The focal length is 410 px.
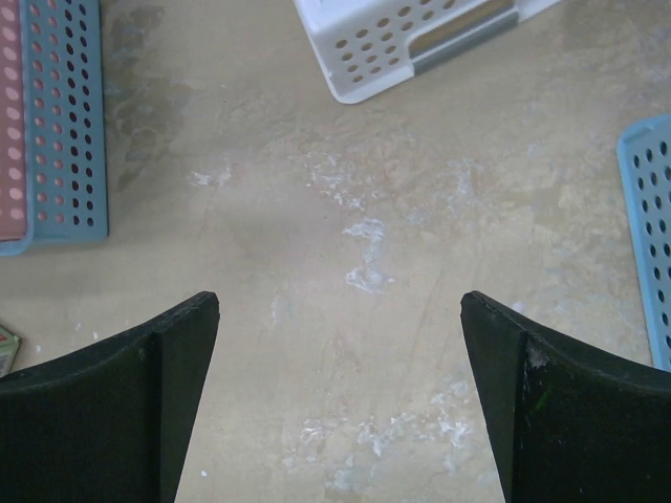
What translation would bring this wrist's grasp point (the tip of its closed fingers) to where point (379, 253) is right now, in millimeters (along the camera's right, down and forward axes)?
(30, -19, 173)

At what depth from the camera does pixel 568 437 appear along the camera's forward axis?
80 millimetres

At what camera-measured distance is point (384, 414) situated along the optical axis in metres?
0.321

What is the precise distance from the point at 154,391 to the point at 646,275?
0.998ft

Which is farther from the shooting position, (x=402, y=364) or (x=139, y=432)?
(x=402, y=364)

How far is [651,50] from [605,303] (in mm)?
176

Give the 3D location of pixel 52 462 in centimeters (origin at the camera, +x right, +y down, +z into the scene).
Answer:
(-4.7, 3.3, 6.6)

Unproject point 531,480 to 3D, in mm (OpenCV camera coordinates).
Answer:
(44, 53, 96)

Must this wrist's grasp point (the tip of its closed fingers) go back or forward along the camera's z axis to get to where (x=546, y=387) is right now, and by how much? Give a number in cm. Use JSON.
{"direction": "back", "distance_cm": 6.1}

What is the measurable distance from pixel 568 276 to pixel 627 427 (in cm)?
25.4

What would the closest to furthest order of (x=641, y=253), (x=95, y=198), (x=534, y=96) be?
1. (x=641, y=253)
2. (x=534, y=96)
3. (x=95, y=198)

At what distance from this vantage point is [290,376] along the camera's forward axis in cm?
34.0

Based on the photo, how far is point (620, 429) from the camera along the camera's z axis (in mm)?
65

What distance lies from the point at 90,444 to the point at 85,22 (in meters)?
0.428

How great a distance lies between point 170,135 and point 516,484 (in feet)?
1.228

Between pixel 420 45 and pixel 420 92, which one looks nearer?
pixel 420 45

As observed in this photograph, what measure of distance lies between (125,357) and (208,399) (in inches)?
11.78

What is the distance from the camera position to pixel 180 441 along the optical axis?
11.6cm

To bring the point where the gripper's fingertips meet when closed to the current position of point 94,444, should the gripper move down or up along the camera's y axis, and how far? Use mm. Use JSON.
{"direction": "down", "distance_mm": 19}

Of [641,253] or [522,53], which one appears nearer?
[641,253]

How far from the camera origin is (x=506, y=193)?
30.0cm

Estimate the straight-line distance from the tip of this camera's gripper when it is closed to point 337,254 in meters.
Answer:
0.183

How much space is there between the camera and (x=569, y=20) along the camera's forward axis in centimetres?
29.1

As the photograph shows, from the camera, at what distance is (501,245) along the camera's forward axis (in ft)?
0.987

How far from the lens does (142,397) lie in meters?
0.094

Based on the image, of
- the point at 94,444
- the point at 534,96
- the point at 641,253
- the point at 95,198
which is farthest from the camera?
the point at 95,198

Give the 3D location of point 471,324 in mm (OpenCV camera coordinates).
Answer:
(44, 23, 139)
